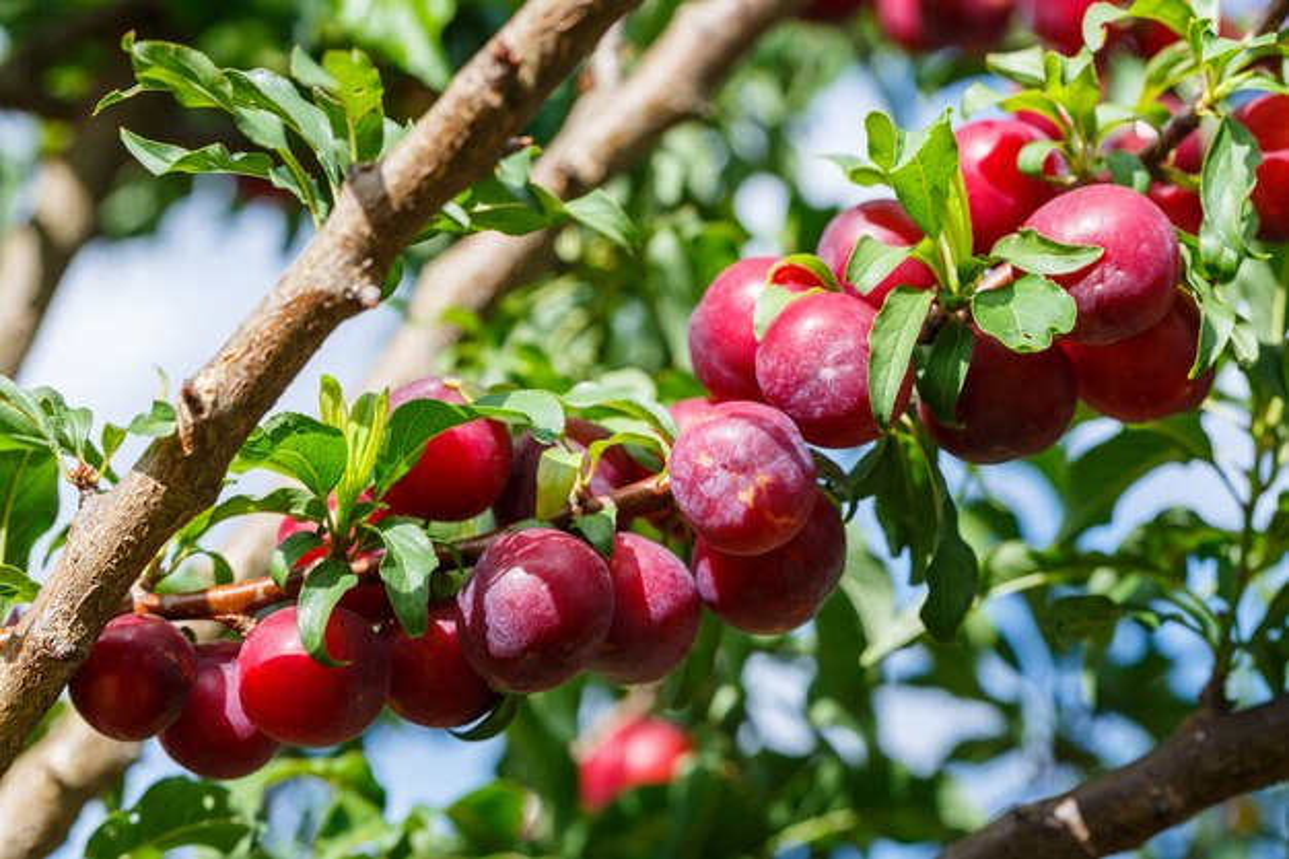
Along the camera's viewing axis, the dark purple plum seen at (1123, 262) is 65 cm out.
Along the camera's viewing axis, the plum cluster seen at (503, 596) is 64 cm out.
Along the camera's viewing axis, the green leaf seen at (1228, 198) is 67 cm out.
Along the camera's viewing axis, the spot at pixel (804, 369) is 66 cm out.
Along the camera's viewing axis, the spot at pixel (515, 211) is 72 cm out.
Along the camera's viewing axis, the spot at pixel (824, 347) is 66 cm out.
